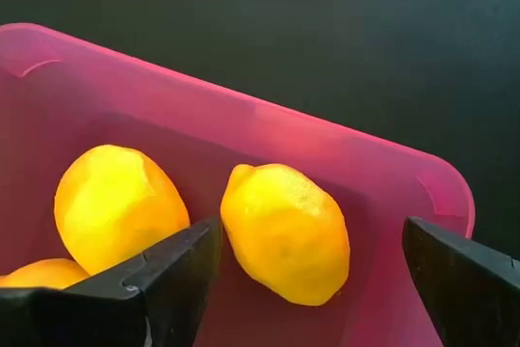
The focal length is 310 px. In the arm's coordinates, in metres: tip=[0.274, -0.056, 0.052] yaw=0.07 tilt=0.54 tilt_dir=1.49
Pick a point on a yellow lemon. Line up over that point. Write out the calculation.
Yellow lemon: at (286, 245)
Going straight down, the gripper lands at: (297, 231)
Gap right in the picture ≈ -0.004 m
Gap up in the picture ≈ -0.005 m
Picture right, in the arm's axes = (cos(yaw), sin(yaw)) = (cos(0.07), sin(0.07)) = (0.998, 0.070)
Picture up, in the arm's axes = (-sin(yaw), cos(yaw)) = (-0.070, 0.998)
Move = gap right * picture right + gap up * picture up = -0.004 * (0.998, 0.070) + (-0.005) * (-0.070, 0.998) = (-0.004, -0.005) m
Target = tip + move = (0.274, -0.056) + (-0.004, -0.005) = (0.270, -0.061) m
Length of the move = sqrt((-0.004)^2 + (-0.005)^2) = 0.006 m
Lined up to begin with (within 0.02 m)? 0.006 < 0.02, so yes
